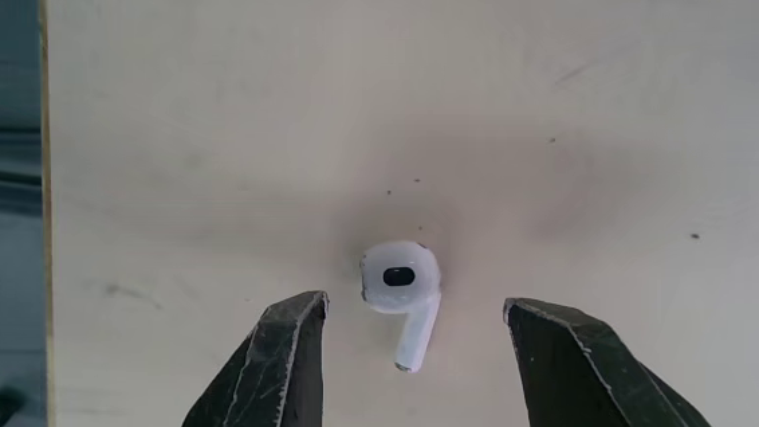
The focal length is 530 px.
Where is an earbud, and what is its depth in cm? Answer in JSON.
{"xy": [400, 269], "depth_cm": 10.8}
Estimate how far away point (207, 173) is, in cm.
10.4
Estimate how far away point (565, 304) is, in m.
0.114
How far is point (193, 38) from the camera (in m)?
0.096
